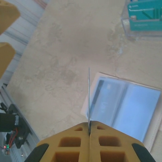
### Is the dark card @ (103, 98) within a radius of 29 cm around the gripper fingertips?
Yes

